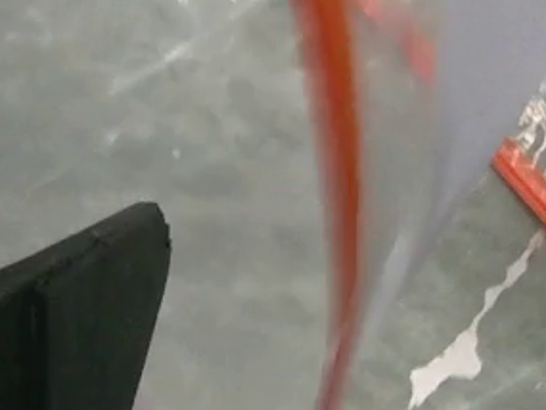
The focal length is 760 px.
the surface at 483,98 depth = 0.312 m
the surface at 14,345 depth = 0.101 m
distance to the surface at 173,6 minus distance to the surface at 355,384 = 0.058 m
camera range to the surface at 98,167 = 0.362 m
the surface at 261,361 depth (from camera) = 0.322 m
camera-to-surface at 225,163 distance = 0.343 m
est. distance the surface at 98,167 to the surface at 225,163 = 0.060 m
